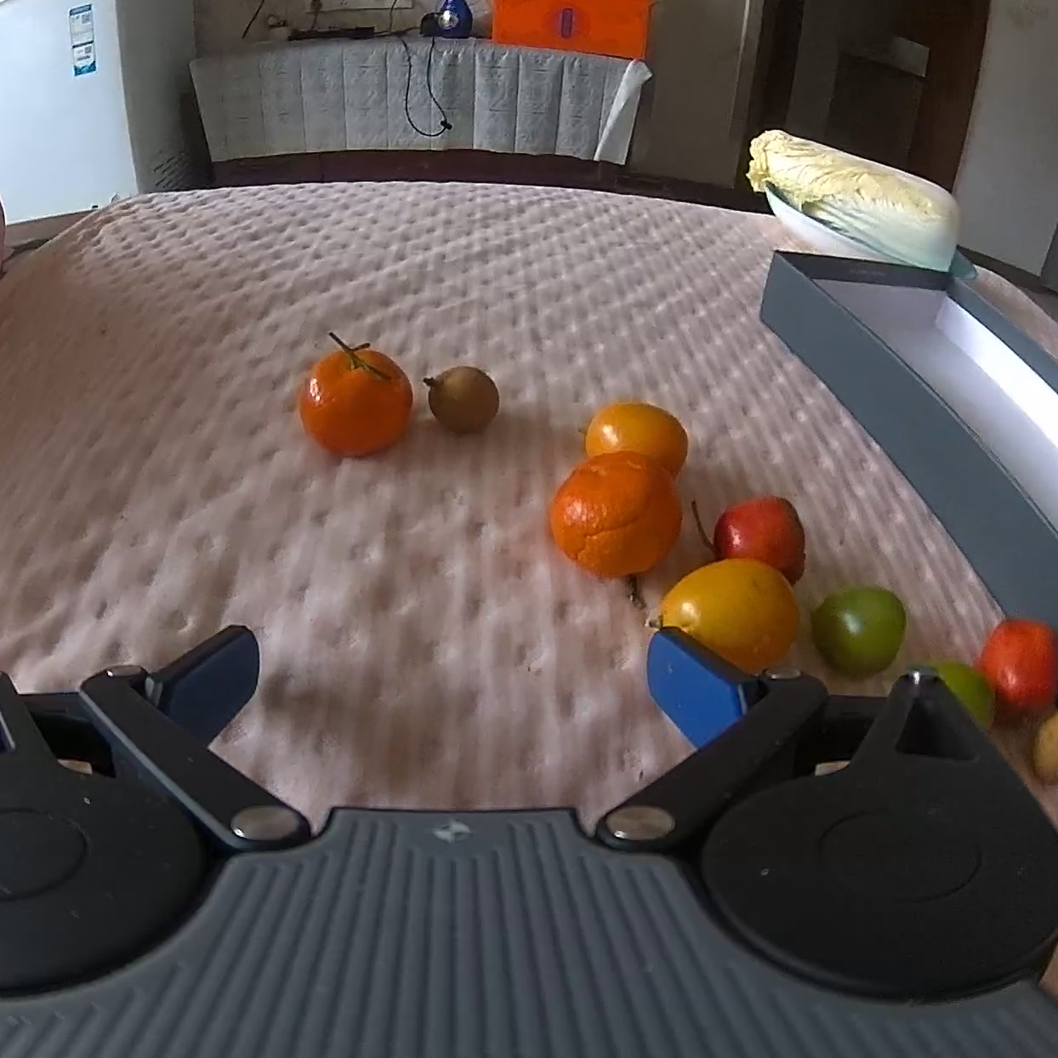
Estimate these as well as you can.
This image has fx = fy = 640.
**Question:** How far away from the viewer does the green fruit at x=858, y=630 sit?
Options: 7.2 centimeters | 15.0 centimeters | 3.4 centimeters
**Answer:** 15.0 centimeters

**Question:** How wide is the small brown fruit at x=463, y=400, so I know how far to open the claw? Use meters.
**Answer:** 0.026 meters.

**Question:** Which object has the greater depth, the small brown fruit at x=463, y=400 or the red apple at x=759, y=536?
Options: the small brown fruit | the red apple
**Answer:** the small brown fruit

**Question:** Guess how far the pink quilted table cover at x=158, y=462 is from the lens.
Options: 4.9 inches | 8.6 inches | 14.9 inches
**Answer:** 8.6 inches

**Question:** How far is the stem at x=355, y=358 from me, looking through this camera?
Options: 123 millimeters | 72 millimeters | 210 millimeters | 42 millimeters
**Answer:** 210 millimeters

